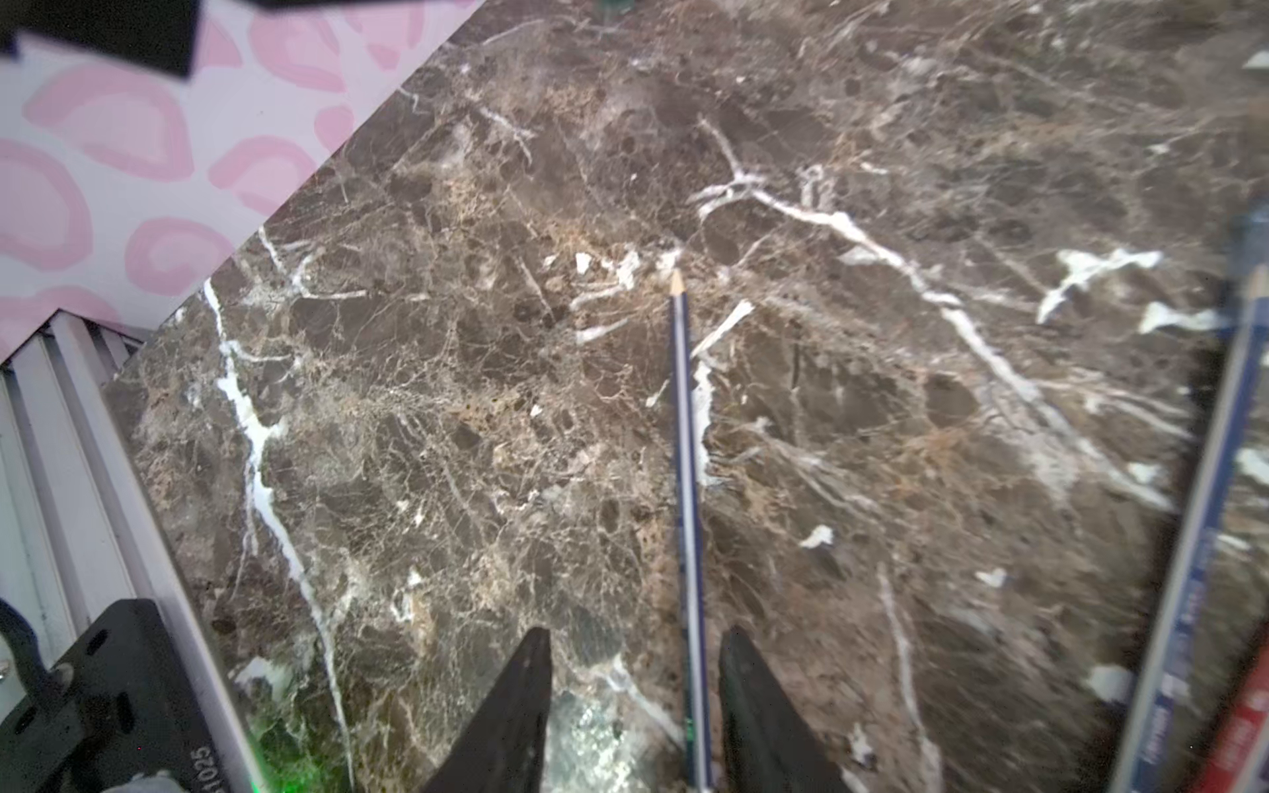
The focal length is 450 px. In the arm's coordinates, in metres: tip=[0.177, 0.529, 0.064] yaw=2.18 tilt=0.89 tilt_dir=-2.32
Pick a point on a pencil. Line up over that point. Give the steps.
Pencil: pixel (685, 441)
Where the gripper would land: (672, 635)
Error right in the image: about 0.007 m
Error up in the image: about 0.059 m
Image right, in the arm's axes = (cos(yaw), sin(yaw)) = (cos(2.18), sin(2.18)) = (-0.572, 0.820)
Image up, in the arm's axes = (-sin(yaw), cos(yaw)) = (-0.820, -0.572)
Move = error right * image right + error up * image up = 0.007 * (-0.572, 0.820) + 0.059 * (-0.820, -0.572) = (-0.052, -0.028) m
New position = tip + move = (0.177, 0.529) + (-0.052, -0.028) = (0.125, 0.501) m
Distance to move = sqrt((-0.052)^2 + (-0.028)^2) = 0.059 m
Lined up before the move (within 0.02 m)? 0.059 >= 0.02, so no
